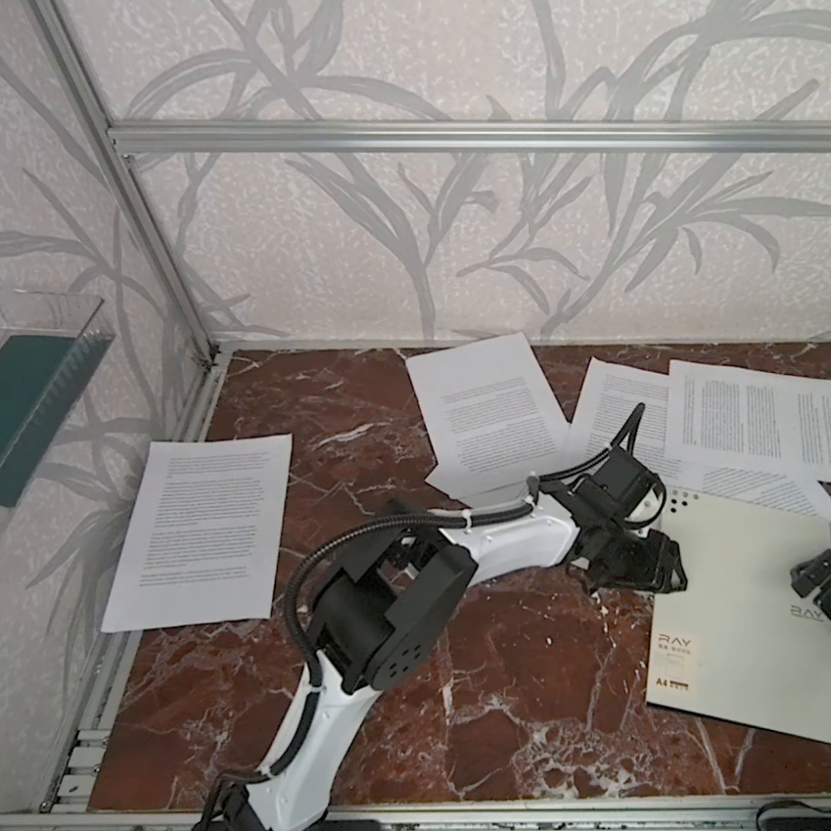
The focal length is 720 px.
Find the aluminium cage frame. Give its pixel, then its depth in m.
(122, 644), 0.929 m
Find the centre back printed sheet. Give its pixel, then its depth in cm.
(495, 423), 113.6 cm
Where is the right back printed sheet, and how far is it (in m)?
(807, 427), 1.138 m
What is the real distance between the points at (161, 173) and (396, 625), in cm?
80.0
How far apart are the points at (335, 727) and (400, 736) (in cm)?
27.3
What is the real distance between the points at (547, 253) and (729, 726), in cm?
71.3
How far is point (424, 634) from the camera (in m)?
0.54
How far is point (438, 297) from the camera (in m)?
1.20
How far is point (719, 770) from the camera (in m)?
0.81
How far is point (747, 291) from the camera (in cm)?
120.7
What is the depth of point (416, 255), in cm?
114.3
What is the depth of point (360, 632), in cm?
54.7
